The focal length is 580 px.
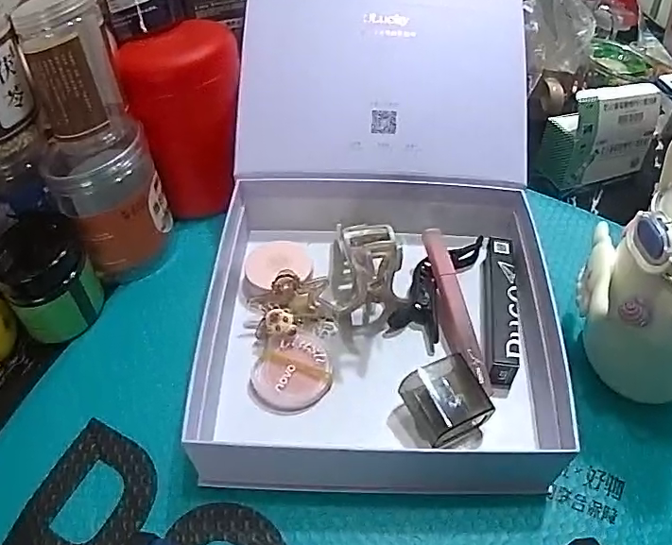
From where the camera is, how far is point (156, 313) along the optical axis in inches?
17.03

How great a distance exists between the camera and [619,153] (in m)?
0.512

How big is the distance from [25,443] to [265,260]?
0.727ft

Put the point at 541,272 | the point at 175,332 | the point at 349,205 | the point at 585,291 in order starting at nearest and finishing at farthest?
1. the point at 585,291
2. the point at 541,272
3. the point at 175,332
4. the point at 349,205

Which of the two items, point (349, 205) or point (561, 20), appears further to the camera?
point (561, 20)

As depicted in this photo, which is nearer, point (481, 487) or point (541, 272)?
point (481, 487)

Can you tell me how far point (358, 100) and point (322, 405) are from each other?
0.232 meters

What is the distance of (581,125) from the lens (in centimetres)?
46.6

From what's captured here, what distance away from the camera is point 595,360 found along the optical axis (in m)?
0.373

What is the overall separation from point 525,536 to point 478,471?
0.182 feet

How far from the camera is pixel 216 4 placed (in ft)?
1.554

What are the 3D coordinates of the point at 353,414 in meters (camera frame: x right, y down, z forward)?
(0.011, 0.092, 0.368)

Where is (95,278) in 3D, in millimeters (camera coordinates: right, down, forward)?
(-188, -1, 428)

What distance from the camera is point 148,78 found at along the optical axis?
1.314ft

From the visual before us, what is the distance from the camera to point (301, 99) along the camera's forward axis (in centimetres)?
43.9

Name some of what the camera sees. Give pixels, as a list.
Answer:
- white box (376, 450)

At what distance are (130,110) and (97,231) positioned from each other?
0.096 meters

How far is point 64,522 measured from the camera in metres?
0.317
